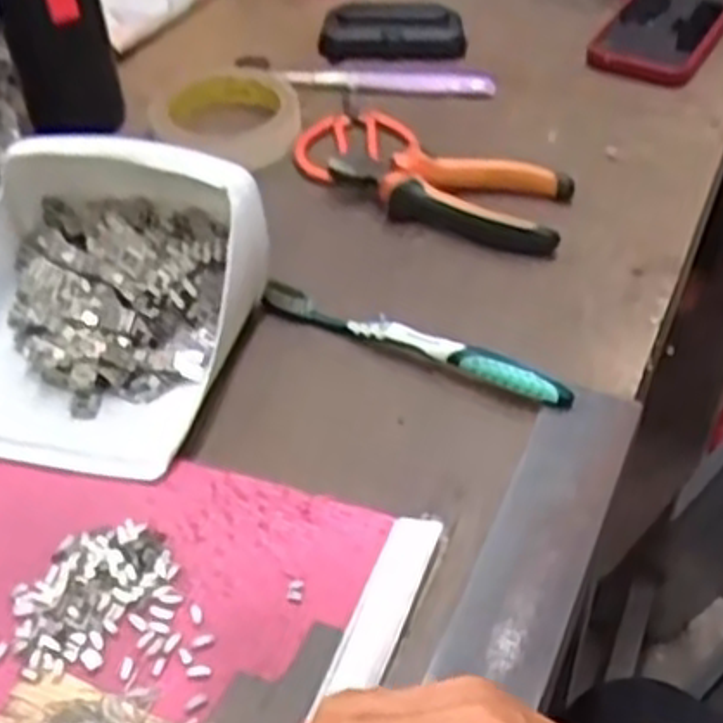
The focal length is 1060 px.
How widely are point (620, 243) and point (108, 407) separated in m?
0.317

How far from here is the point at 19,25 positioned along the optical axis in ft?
2.335

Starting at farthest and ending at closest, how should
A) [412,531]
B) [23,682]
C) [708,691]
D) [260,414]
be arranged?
[708,691]
[260,414]
[412,531]
[23,682]

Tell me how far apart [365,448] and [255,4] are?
492 mm

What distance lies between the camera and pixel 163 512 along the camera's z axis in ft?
1.641

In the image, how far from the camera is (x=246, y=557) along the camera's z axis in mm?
479

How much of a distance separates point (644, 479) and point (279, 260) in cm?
84.5

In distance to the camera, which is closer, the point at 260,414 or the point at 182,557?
the point at 182,557

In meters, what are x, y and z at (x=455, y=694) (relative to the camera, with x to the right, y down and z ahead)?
(0.032, 0.114, 0.354)

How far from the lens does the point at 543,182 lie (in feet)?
2.243

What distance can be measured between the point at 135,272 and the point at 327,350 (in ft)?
0.356

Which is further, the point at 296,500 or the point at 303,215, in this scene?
the point at 303,215

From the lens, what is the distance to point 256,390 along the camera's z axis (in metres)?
0.578

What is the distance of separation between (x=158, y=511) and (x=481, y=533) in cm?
15.2

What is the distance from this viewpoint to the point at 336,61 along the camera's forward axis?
2.731 feet

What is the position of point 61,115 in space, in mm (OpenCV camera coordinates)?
(-198, -161, 746)

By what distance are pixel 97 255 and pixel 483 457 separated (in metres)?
0.232

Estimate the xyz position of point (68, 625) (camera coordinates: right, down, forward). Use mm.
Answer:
(-125, 113, 453)

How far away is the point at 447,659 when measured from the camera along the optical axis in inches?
17.34

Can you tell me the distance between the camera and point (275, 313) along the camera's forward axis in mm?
610

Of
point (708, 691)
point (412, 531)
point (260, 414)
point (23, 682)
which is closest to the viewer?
point (23, 682)

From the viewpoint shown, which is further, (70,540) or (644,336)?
(644,336)

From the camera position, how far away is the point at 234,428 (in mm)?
562
